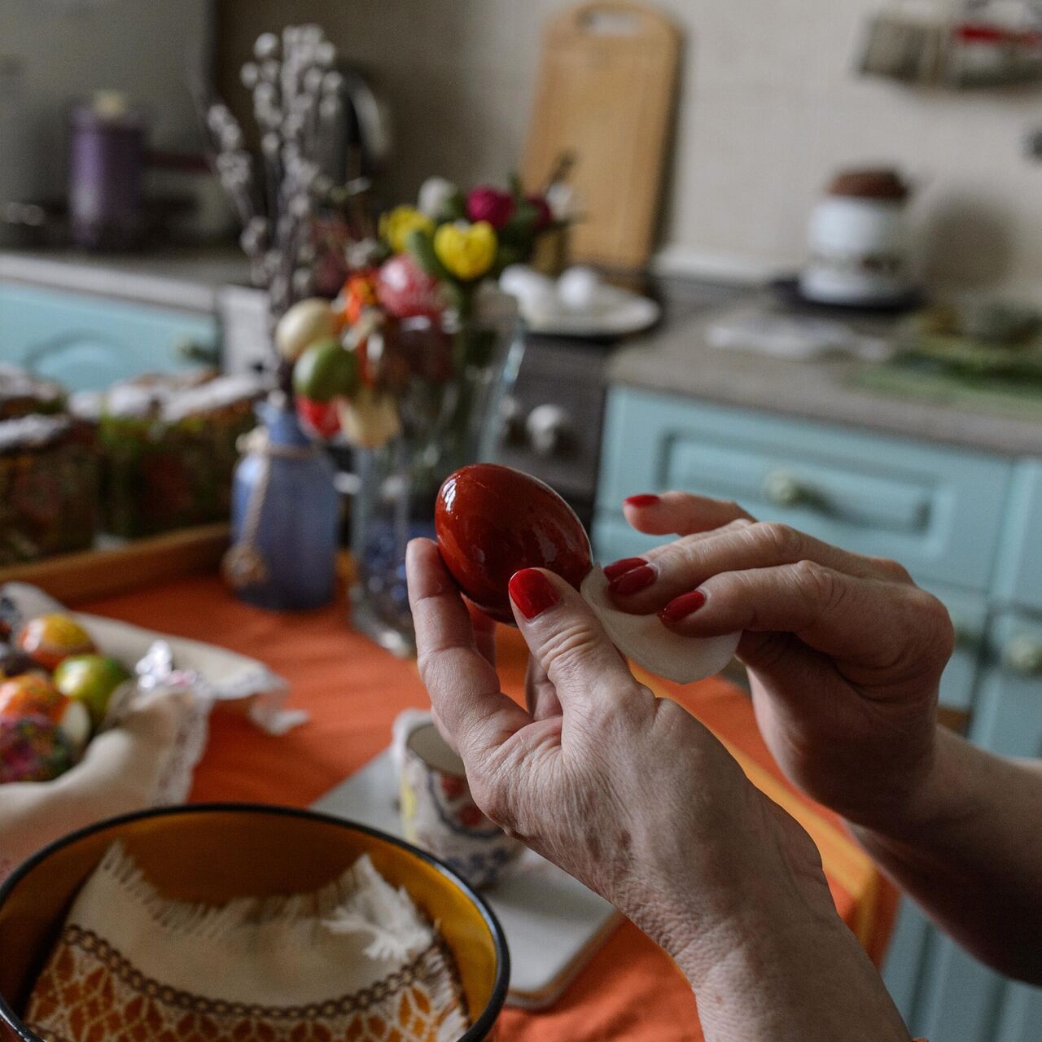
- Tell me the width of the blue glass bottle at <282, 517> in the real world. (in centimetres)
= 7.7
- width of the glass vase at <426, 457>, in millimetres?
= 90
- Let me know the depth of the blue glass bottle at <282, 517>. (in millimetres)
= 1351
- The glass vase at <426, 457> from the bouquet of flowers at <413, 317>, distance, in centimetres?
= 10.4
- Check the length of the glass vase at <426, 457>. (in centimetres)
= 25.0
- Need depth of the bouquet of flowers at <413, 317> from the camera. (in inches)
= 49.8
